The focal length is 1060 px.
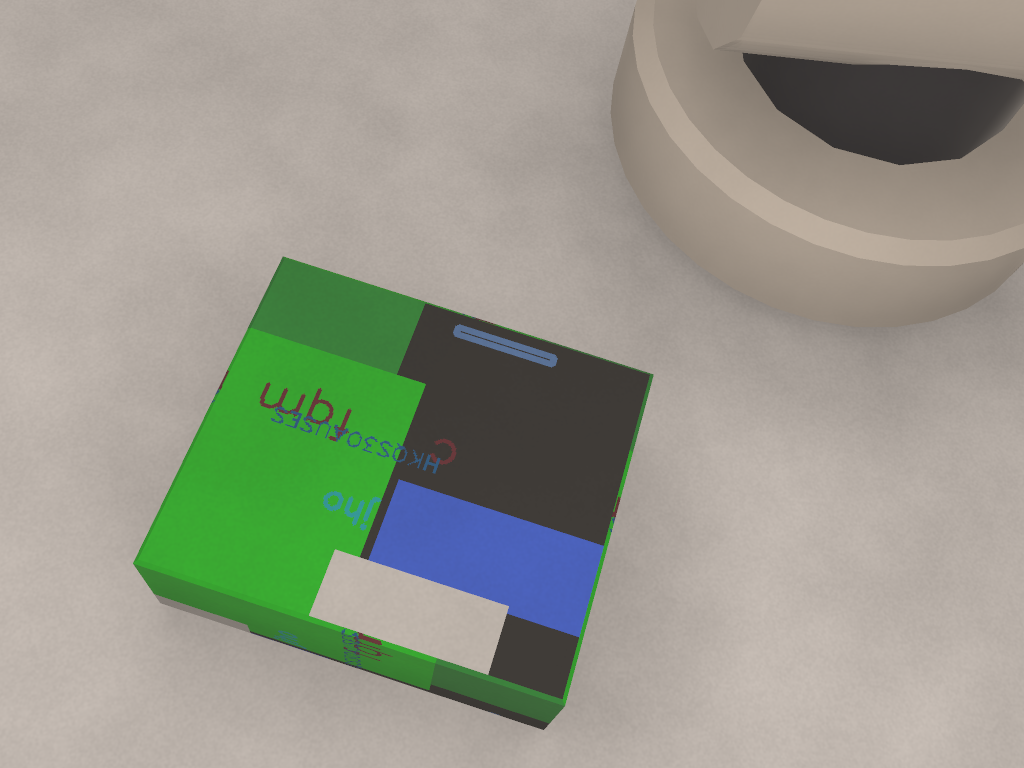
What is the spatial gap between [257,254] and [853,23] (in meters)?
0.14

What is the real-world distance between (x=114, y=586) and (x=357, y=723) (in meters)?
0.06

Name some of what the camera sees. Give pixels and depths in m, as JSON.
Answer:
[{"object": "box", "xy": [402, 493], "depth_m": 0.197}]

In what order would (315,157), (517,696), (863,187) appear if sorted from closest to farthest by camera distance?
(517,696)
(863,187)
(315,157)

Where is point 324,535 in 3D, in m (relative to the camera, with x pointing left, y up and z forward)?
(0.034, -0.027, 0.192)

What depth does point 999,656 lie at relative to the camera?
22.6cm

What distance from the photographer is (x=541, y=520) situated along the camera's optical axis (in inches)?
7.80

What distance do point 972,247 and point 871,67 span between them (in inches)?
1.83

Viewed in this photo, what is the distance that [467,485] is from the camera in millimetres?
200

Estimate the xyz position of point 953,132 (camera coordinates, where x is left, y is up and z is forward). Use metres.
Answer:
(-0.096, 0.055, 0.231)

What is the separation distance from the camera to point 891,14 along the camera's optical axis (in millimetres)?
188

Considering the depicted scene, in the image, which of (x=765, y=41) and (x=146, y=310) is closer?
(x=765, y=41)

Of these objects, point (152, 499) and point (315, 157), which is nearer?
point (152, 499)

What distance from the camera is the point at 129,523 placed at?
0.714ft

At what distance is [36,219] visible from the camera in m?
0.25

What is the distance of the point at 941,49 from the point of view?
198 mm

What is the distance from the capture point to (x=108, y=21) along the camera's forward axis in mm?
276

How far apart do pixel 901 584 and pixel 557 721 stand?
82mm
